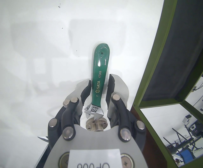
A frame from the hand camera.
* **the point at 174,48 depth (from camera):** 0.31 metres.
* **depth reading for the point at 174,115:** 1.55 metres.
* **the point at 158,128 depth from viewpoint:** 1.68 metres.
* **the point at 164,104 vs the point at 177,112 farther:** The point at 177,112.
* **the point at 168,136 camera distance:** 2.05 metres.
